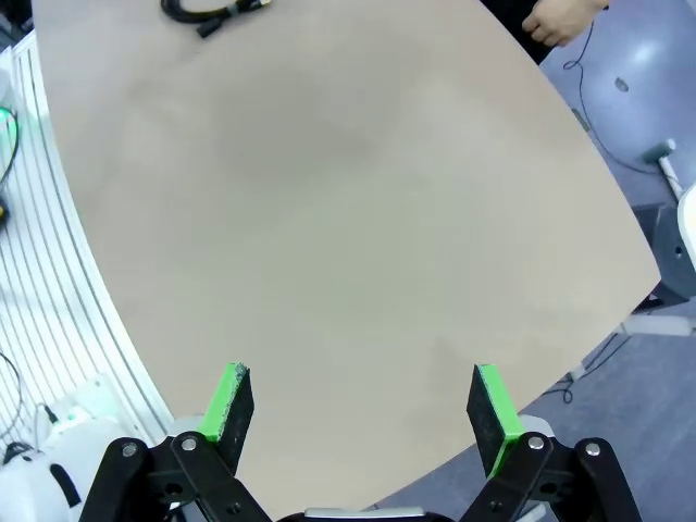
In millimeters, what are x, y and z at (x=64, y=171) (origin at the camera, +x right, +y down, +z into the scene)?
(-365, -125, 399)

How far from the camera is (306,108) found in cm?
41.2

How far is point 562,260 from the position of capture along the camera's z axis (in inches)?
15.88

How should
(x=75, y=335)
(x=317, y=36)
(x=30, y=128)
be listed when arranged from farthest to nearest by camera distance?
1. (x=30, y=128)
2. (x=75, y=335)
3. (x=317, y=36)

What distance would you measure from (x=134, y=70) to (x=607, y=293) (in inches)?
26.01

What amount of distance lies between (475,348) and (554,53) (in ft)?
5.482

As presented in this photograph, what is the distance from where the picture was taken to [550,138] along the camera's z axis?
416 millimetres

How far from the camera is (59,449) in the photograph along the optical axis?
371mm

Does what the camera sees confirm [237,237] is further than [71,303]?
No

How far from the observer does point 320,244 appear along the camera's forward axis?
0.398 m

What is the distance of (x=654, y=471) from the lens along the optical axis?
124.5cm

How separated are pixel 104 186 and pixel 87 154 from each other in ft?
0.192

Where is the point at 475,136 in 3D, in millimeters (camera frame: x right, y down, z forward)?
(144, -150, 413)

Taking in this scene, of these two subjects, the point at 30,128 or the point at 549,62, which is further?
the point at 549,62

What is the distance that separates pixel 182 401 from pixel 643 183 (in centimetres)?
185.7

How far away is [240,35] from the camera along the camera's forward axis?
421 mm

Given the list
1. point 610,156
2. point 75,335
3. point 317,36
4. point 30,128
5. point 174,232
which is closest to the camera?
point 174,232

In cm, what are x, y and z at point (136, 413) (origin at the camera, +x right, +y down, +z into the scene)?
(-32.5, 22.2, 51.2)

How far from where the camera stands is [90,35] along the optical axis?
42.1cm

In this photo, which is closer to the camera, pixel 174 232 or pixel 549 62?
pixel 174 232

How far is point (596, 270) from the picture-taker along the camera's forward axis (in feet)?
1.323

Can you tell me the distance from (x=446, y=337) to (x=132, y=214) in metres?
0.371

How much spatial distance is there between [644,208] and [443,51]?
983mm
